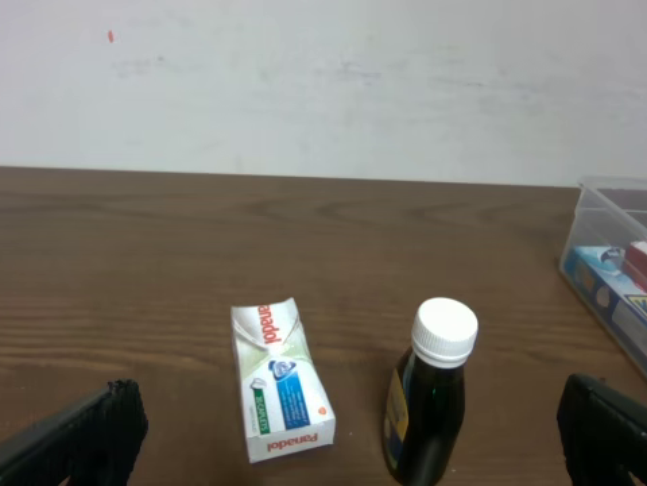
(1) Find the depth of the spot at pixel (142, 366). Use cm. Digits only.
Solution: 31.8
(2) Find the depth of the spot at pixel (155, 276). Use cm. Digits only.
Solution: 41.0
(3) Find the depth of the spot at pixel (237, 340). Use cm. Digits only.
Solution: 30.2
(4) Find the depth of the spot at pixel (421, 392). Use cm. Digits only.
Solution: 21.5
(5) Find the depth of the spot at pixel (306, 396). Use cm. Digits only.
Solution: 25.9
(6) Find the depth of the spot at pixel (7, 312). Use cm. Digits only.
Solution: 35.9
